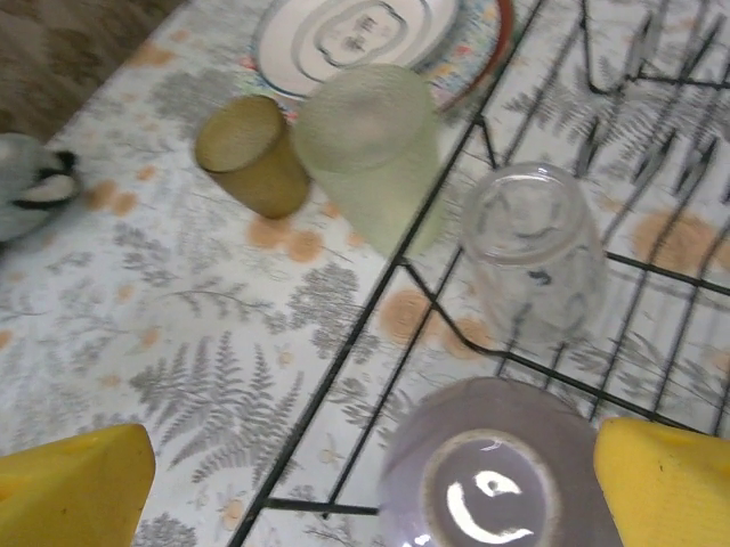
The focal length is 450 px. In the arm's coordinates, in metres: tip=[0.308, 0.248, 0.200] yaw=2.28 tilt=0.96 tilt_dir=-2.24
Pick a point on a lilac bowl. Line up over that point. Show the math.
Lilac bowl: at (487, 466)
Where the gripper would land: (438, 475)
Gap right in the picture ≈ 0.020 m
Gap up in the picture ≈ 0.003 m
Picture right, in the arm's axes = (cos(yaw), sin(yaw)) = (cos(2.28), sin(2.28)) = (-0.651, 0.759)
Picture up, in the arm's axes = (-sin(yaw), cos(yaw)) = (-0.759, -0.651)
Move = gap right · picture right + gap up · picture up = 0.020 · (-0.651, 0.759) + 0.003 · (-0.759, -0.651) = (-0.015, 0.013) m
New position = tip + move = (0.308, 0.248) + (-0.015, 0.013) = (0.293, 0.261) m
Distance to move = √((-0.015)² + 0.013²) = 0.01985 m
Lined up to begin with (within 0.02 m)? 0.01985 < 0.02, so yes
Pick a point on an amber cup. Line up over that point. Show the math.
Amber cup: at (244, 150)
Where the gripper would land: (438, 475)
Gap right in the picture ≈ -0.130 m
Gap up in the picture ≈ 0.234 m
Picture right, in the arm's axes = (cos(yaw), sin(yaw)) = (cos(2.28), sin(2.28)) = (-0.651, 0.759)
Picture up, in the arm's axes = (-sin(yaw), cos(yaw)) = (-0.759, -0.651)
Move = gap right · picture right + gap up · picture up = -0.130 · (-0.651, 0.759) + 0.234 · (-0.759, -0.651) = (-0.093, -0.251) m
New position = tip + move = (0.308, 0.248) + (-0.093, -0.251) = (0.215, -0.003) m
Distance to move = √((-0.093)² + (-0.251)²) = 0.268 m
Lined up to begin with (within 0.02 m)? 0.268 ≥ 0.02, so no
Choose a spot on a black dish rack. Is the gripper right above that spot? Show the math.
Black dish rack: at (705, 29)
Where the gripper would land: (438, 475)
Gap right in the picture ≈ 0.226 m
Gap up in the picture ≈ 0.311 m
Picture right, in the arm's axes = (cos(yaw), sin(yaw)) = (cos(2.28), sin(2.28)) = (-0.651, 0.759)
Picture up, in the arm's axes = (-sin(yaw), cos(yaw)) = (-0.759, -0.651)
Move = gap right · picture right + gap up · picture up = 0.226 · (-0.651, 0.759) + 0.311 · (-0.759, -0.651) = (-0.383, -0.031) m
New position = tip + move = (0.308, 0.248) + (-0.383, -0.031) = (-0.075, 0.217) m
Distance to move = √((-0.383)² + (-0.031)²) = 0.384 m
Lined up (within 0.02 m)? 0.384 ≥ 0.02, so no
